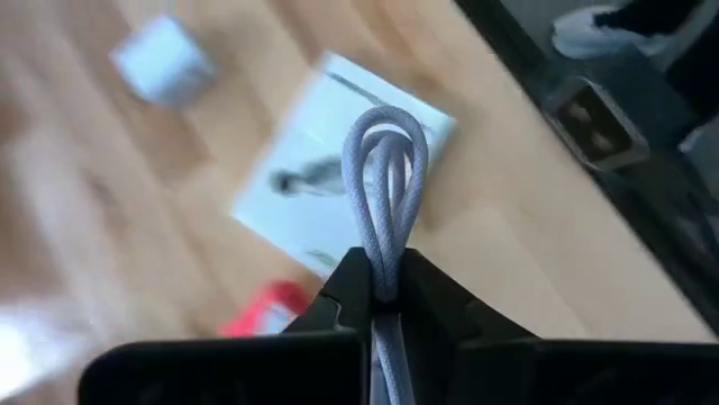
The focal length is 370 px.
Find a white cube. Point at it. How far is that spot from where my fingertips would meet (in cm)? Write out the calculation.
Where the fingertips would meet: pixel (395, 269), depth ≈ 11.0 cm
White cube: pixel (165, 66), depth ≈ 22.2 cm
Forward = object depth − fingertip depth = 22.2 − 11.0 = 11.2 cm
Right of the fingertips ≈ -13.1 cm
Down from the fingertips ≈ -10.4 cm
Distance = √(forward² + right² + down²) = √(11.2² + (-13.1)² + (-10.4)²) = 20.1 cm
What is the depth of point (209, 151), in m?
0.245
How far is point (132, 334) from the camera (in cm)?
24.3
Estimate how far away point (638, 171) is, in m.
0.199
